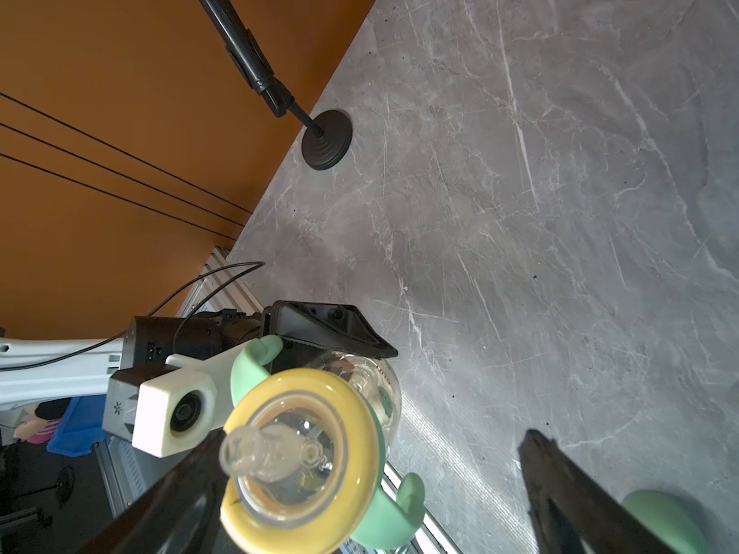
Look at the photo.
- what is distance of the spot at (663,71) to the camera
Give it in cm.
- It's roughly 36.6 centimeters from the lens.
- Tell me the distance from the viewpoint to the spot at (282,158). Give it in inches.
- Looks like 28.2 inches.
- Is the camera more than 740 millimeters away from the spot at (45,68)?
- Nope
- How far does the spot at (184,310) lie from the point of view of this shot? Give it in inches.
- It's roughly 29.3 inches from the lens.
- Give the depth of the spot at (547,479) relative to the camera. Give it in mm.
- Its depth is about 81 millimeters.
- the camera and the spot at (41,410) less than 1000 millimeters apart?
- Yep
